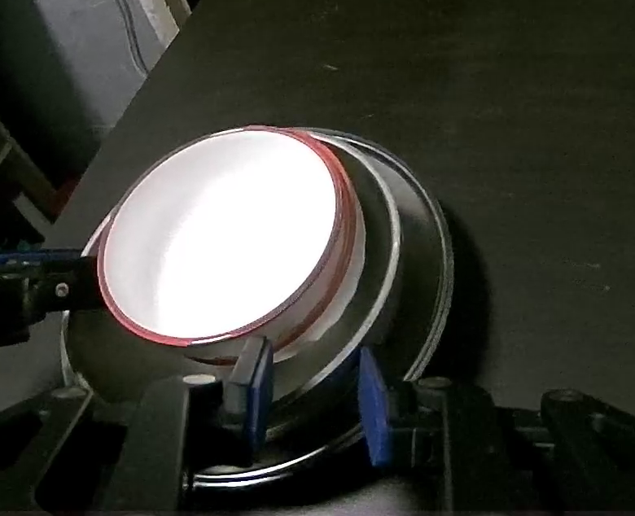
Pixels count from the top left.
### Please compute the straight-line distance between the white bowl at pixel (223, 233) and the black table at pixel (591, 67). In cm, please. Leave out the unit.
23.3

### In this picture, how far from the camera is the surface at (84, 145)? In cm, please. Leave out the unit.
132.0

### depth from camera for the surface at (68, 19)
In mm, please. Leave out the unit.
1003

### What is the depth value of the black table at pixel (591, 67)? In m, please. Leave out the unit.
0.296

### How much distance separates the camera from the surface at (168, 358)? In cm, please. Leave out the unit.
17.7

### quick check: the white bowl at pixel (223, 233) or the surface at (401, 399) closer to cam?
surface at (401, 399)

